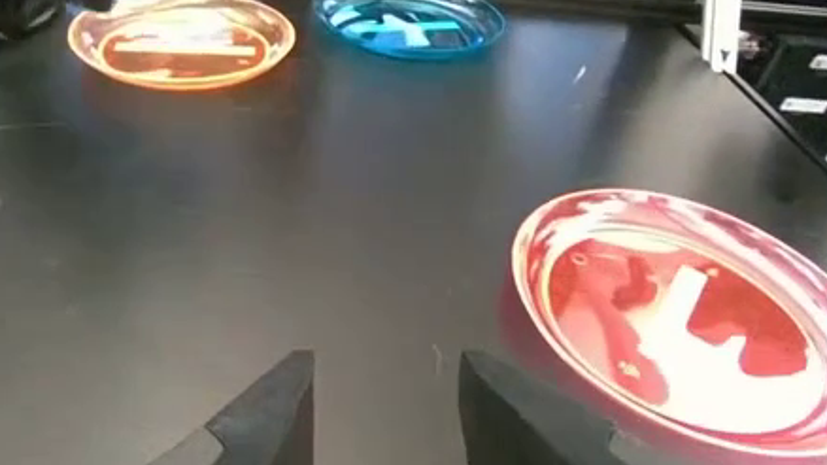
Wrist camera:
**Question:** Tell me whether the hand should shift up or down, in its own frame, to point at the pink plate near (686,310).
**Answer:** The gripper should go down.

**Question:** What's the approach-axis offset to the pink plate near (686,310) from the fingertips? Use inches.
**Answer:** About 6.4 in, forward only.

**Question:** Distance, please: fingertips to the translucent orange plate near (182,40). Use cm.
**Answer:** The gap is 39.9 cm.

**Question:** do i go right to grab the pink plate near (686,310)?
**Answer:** Yes.

